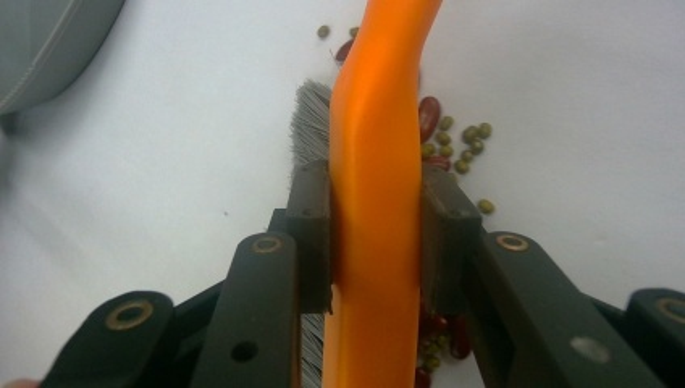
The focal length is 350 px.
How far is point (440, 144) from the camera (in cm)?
12.6
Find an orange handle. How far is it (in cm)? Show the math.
Location: (372, 324)
Endpoints: (333, 190), (418, 196)
Size in pixels = sqrt((418 - 333)^2 + (196 - 190)^2) = 85 px
Actual size ≈ 2.1 cm
Depth = focal length * actual size / size in pixels = 350 * 2.1 / 85 = 8.6 cm
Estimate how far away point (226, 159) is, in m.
0.167
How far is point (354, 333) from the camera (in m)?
0.085
